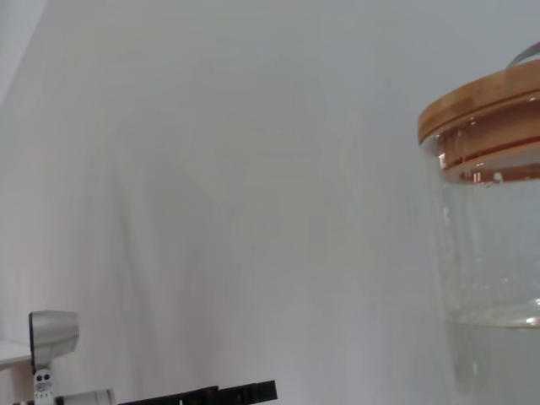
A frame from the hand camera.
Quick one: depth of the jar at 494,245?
around 0.288 m
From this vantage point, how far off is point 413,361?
around 0.367 m
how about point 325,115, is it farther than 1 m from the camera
no
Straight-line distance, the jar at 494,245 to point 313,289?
around 0.180 m
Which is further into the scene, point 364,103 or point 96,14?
point 96,14
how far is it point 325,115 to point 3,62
around 0.910 m
